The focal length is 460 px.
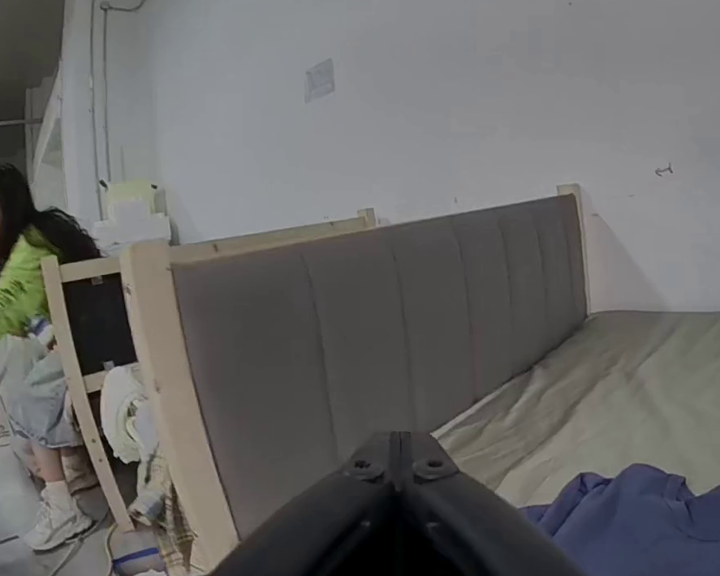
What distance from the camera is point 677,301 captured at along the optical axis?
1.090 metres

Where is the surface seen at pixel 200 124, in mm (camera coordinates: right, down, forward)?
(-1128, -1112, 2960)

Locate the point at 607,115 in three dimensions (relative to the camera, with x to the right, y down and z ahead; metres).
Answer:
(0.703, -0.482, 1.118)

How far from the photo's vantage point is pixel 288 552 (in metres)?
0.068

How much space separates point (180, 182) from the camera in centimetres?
339.9

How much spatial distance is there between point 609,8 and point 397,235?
3.309 ft

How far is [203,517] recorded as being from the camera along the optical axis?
0.510 metres

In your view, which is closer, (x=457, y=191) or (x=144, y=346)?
(x=144, y=346)

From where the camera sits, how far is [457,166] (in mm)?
1548

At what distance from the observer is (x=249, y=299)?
0.535 meters

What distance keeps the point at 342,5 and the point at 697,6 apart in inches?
56.92

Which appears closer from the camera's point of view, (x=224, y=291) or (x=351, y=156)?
(x=224, y=291)

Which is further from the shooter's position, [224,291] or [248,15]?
[248,15]

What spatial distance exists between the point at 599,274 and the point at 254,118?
200.1 cm

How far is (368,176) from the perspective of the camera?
1.882 meters

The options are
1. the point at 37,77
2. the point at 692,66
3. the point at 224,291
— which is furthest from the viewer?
the point at 37,77

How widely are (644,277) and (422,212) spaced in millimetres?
845

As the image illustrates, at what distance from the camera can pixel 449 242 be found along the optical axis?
77.7cm

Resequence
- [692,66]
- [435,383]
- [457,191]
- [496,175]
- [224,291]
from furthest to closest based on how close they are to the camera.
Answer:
[457,191] > [496,175] > [692,66] > [435,383] > [224,291]

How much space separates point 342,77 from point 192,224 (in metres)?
1.960

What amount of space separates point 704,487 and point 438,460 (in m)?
0.552

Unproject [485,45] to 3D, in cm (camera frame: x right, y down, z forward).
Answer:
(40.8, -80.4, 134.3)

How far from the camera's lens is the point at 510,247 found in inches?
35.76
